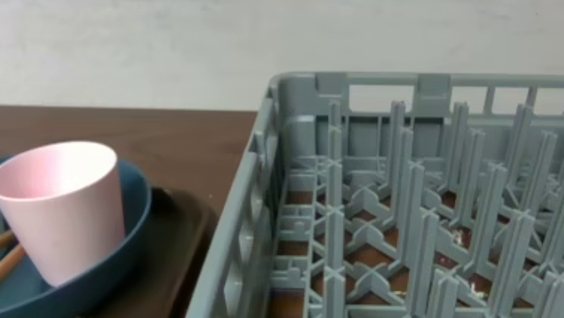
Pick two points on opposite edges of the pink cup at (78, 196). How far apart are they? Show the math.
Physical span ≈ 6.9 cm
Edges: (16, 233), (117, 173)
Span in the image = √((117 − 16)² + (233 − 173)²) = 117 px
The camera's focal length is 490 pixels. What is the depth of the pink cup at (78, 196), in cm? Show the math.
Distance = focal length × physical span ÷ span in the image = 490 × 6.9 ÷ 117 = 28.9 cm
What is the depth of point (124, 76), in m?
0.601
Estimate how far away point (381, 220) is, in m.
0.390
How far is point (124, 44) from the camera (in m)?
0.580
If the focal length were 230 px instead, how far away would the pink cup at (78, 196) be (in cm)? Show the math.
Distance = focal length × physical span ÷ span in the image = 230 × 6.9 ÷ 117 = 13.6 cm
